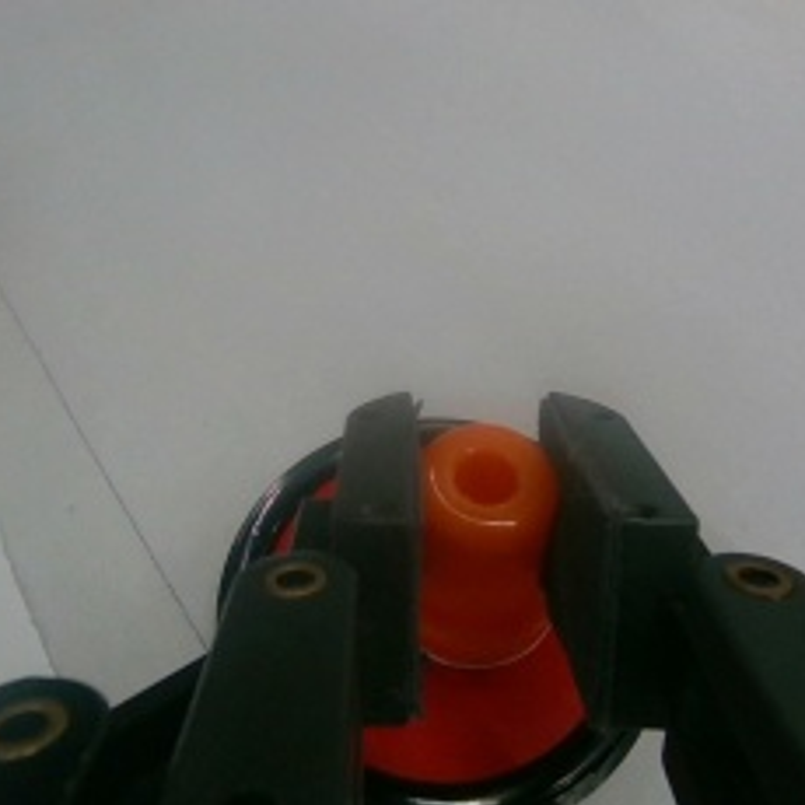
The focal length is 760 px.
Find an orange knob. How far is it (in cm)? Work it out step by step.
Location: (488, 470)
Edges: (485, 667), (491, 425)
Size in the image = sqrt((491 - 485)^2 + (667 - 425)^2) = 242 px
Real size: about 3.0 cm
Depth = focal length * real size / size in the image = 760 * 3.0 / 242 = 9.4 cm
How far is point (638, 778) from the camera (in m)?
0.114
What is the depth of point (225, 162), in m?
0.207
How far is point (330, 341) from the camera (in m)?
0.168
